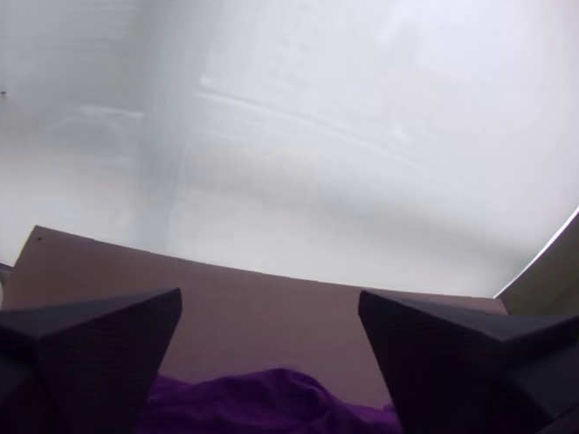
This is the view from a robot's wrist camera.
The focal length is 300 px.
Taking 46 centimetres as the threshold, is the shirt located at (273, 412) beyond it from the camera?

No

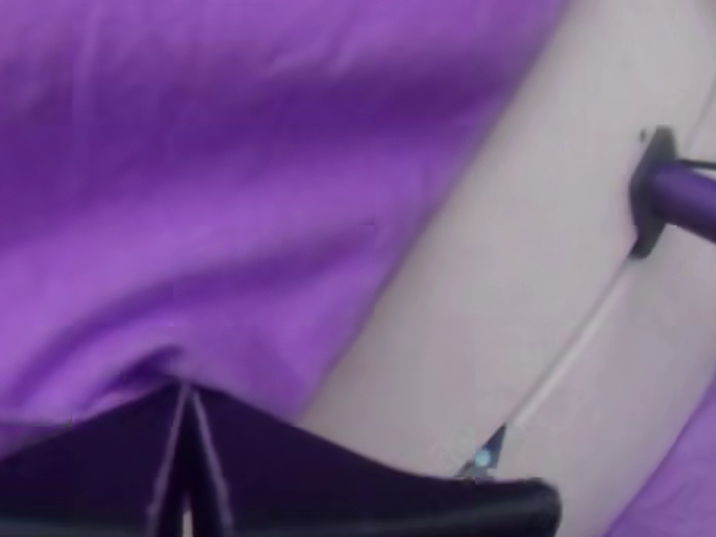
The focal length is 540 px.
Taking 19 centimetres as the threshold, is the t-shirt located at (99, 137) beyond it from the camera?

No

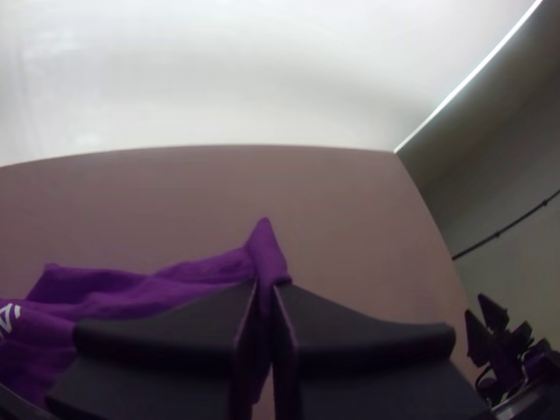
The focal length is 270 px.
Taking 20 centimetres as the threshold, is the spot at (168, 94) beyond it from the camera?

Yes

